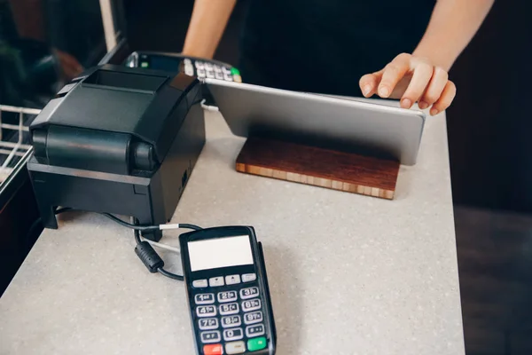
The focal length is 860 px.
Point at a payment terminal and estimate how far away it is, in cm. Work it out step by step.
Pixel: (183, 65)
Endpoints: (128, 57), (239, 74)
Span in pixels = √((239 - 128)² + (74 - 57)²) = 112 px
True span ≈ 14.2 cm
Distance from the camera = focal length × true span / span in pixels = 860 × 14.2 / 112 = 109.0 cm
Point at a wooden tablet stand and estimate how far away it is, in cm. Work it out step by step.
Pixel: (319, 168)
Endpoints: (239, 153), (395, 180)
Span in pixels = √((395 - 239)² + (180 - 153)²) = 158 px
True span ≈ 18.4 cm
Distance from the camera = focal length × true span / span in pixels = 860 × 18.4 / 158 = 100.2 cm
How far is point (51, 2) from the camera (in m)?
1.137
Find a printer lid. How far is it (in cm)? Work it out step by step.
Pixel: (124, 104)
Endpoints: (43, 109), (197, 98)
Span in pixels = √((197 - 43)² + (109 - 98)²) = 154 px
True span ≈ 16.2 cm
Distance from the camera = focal length × true span / span in pixels = 860 × 16.2 / 154 = 90.5 cm
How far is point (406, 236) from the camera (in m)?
0.935
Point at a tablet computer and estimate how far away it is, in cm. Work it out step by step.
Pixel: (319, 120)
Endpoints: (215, 100), (420, 139)
Span in pixels = √((420 - 215)² + (139 - 100)²) = 209 px
True span ≈ 23.5 cm
Distance from the camera = focal length × true span / span in pixels = 860 × 23.5 / 209 = 96.7 cm
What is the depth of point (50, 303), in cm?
86.0
